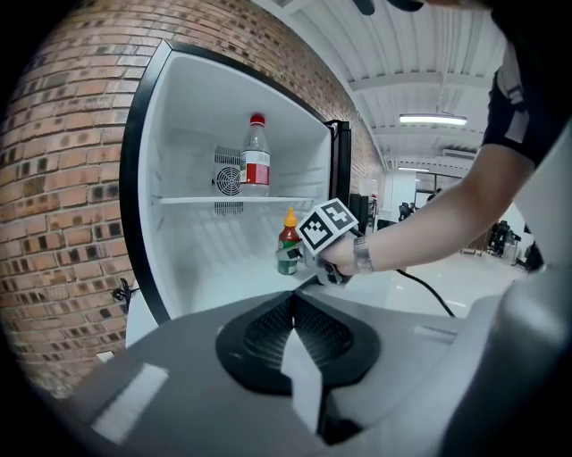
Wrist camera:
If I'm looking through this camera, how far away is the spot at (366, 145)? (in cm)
Roughly 208.0 centimetres
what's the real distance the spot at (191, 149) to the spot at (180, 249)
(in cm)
Roughly 25.3 centimetres
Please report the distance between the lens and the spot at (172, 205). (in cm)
Roughly 25.8 centimetres
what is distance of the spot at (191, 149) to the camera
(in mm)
Roughly 263 millimetres
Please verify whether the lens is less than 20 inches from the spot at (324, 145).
Yes
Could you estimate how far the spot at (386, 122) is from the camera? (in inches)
Roughly 87.7 inches
